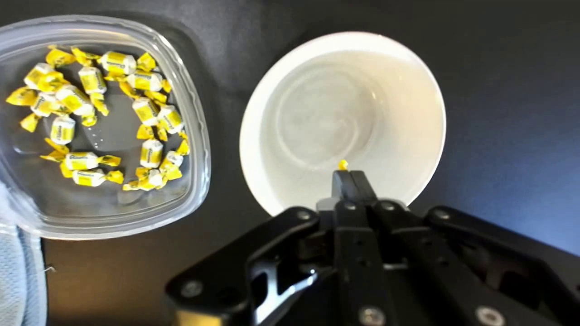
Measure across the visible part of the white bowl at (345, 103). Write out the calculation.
True size ≈ 15.4 cm
Edges: (240, 129), (444, 112)
Size in pixels = √((444 − 240)² + (129 − 112)²) = 205 px
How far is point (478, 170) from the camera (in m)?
0.369
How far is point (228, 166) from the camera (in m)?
0.336
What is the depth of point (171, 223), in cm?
35.2
